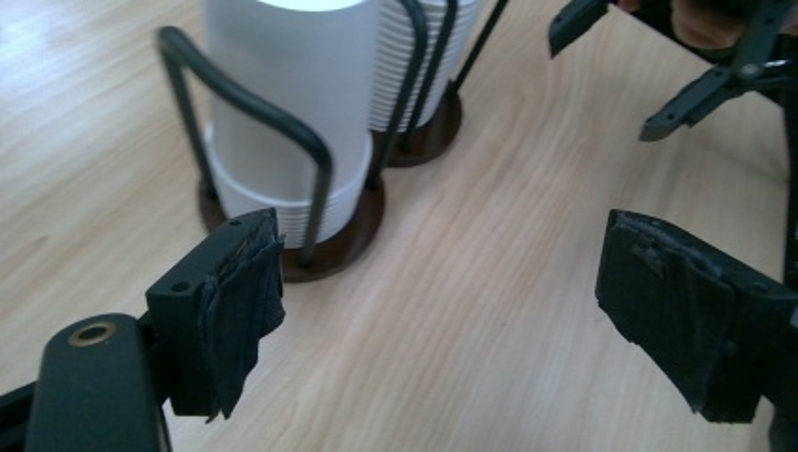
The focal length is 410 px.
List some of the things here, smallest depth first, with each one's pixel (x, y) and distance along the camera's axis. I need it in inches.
white paper cup stack: [315, 61]; 4.9 in
white paper cup stack: [396, 40]; 8.3 in
black metal cup holder: [315, 260]; 8.8 in
black metal cup holder: [418, 145]; 10.8 in

